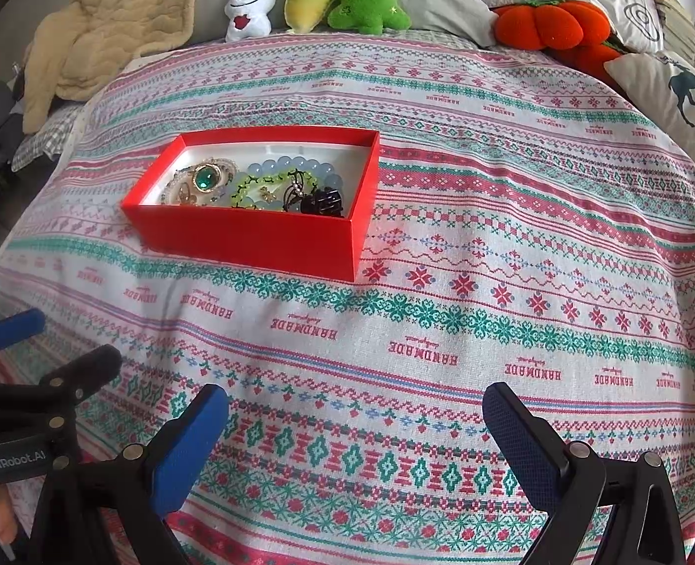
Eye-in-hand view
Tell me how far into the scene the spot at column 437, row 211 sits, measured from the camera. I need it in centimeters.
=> Seen from the camera, the spot at column 437, row 211 lies at a depth of 21.7 centimeters.
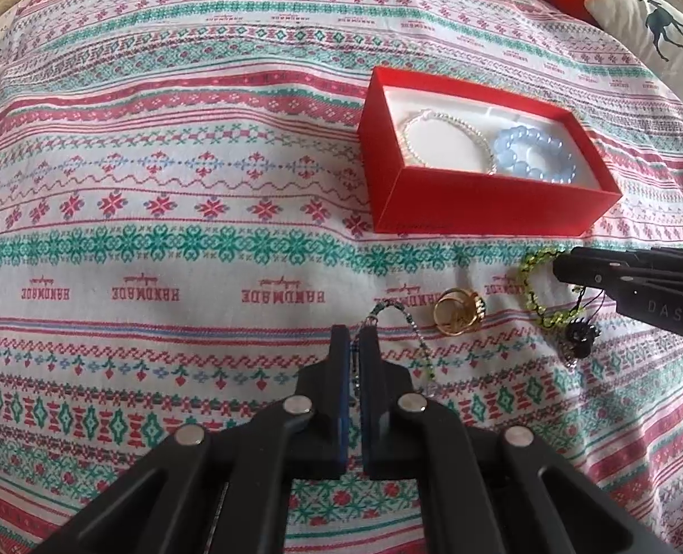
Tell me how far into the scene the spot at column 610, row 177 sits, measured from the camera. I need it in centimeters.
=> Seen from the camera, the spot at column 610, row 177 lies at a depth of 18.8 centimeters.
